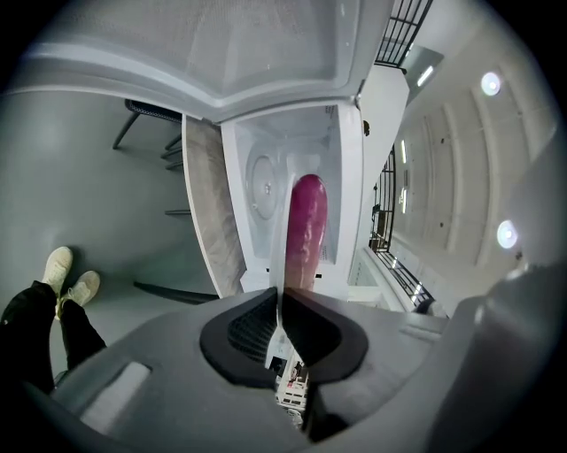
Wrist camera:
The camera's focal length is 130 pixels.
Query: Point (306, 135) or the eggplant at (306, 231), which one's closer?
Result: Looks like the eggplant at (306, 231).
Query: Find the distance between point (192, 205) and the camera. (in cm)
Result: 18.6 cm from the camera.
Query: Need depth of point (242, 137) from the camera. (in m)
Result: 0.213 m, roughly.
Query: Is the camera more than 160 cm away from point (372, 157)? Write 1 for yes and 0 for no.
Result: 1
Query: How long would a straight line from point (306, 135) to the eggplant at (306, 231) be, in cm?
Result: About 38.5 cm, straight-line.
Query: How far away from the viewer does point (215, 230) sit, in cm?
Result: Estimated at 22.8 cm.
